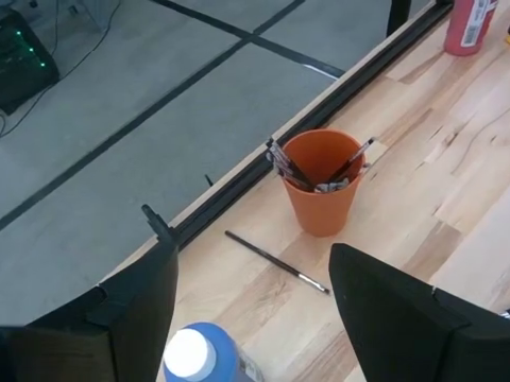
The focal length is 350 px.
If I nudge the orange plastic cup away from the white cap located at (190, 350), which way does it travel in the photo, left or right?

right

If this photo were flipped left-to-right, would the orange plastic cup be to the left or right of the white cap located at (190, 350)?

left

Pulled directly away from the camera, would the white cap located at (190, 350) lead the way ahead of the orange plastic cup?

no

